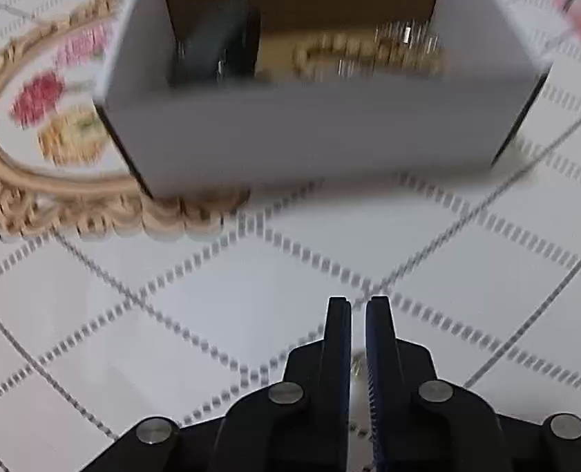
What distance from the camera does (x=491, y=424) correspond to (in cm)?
6.7

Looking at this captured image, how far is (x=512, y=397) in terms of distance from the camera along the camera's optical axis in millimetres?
155

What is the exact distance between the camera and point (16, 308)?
181 mm

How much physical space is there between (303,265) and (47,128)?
0.181 meters

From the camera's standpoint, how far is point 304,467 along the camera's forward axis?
0.070 m

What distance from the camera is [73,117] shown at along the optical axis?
22.9cm

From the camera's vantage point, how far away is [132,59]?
16.6 centimetres

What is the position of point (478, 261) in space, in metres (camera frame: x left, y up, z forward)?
(-0.086, -0.013, 0.183)

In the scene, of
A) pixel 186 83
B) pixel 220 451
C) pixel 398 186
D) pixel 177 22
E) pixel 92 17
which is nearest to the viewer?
pixel 220 451

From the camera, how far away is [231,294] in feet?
0.598

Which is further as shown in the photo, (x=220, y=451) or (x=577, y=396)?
(x=577, y=396)

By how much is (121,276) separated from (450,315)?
14.9cm

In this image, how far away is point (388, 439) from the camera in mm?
73

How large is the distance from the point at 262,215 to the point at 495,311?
115 millimetres

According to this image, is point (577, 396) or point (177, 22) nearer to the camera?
point (577, 396)

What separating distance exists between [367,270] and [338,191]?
0.041 m

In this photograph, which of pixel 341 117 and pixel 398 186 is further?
pixel 398 186

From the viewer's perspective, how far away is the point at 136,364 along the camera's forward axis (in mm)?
170

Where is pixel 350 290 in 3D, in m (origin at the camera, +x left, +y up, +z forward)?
(-0.025, -0.024, 0.181)

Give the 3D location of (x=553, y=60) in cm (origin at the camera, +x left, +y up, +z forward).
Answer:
(-18.3, 12.2, 23.7)

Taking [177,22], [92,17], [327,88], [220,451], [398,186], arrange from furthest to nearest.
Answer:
[92,17] → [177,22] → [398,186] → [327,88] → [220,451]

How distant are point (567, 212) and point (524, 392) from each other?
100 millimetres

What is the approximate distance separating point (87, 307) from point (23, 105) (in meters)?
0.157
